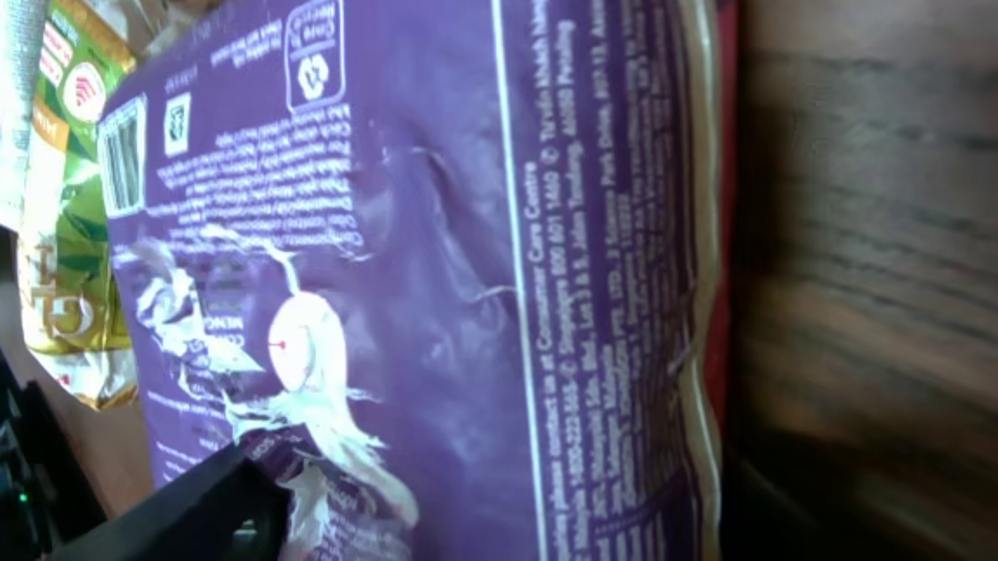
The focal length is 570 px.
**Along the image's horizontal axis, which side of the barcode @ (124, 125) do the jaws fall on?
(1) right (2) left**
1

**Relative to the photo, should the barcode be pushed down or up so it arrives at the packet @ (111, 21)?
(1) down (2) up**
2

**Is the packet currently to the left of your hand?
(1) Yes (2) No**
1

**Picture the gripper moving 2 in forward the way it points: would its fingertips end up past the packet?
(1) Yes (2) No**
2

